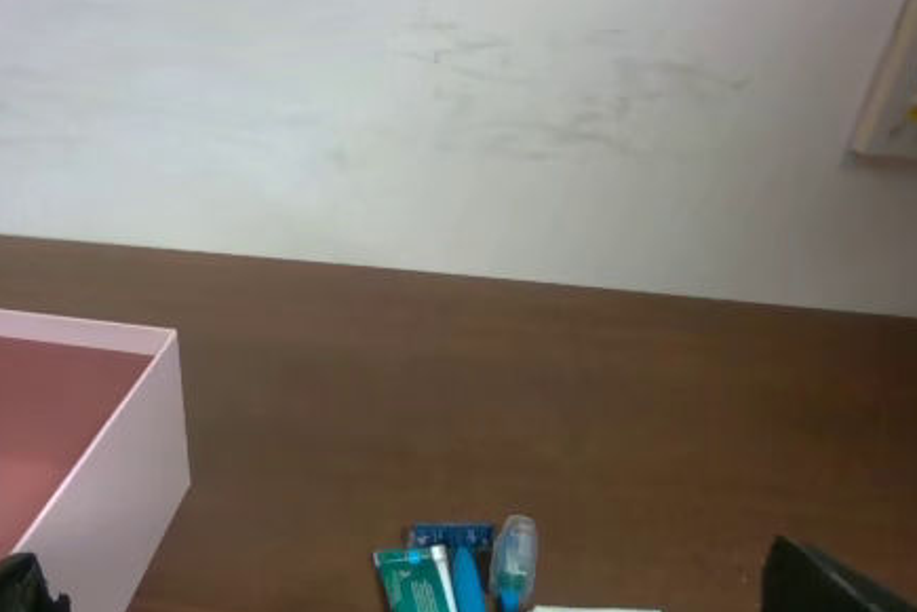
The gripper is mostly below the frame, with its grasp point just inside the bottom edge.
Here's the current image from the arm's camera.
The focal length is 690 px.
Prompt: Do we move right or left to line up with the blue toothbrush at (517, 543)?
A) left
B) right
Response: B) right

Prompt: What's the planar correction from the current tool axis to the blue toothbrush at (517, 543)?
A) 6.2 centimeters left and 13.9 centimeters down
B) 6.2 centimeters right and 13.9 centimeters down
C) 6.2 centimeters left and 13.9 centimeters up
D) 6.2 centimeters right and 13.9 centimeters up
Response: B) 6.2 centimeters right and 13.9 centimeters down

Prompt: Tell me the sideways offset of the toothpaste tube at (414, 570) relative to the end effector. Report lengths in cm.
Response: 1.5 centimeters right

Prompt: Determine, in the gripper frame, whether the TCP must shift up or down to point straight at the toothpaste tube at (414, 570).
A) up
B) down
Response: B) down

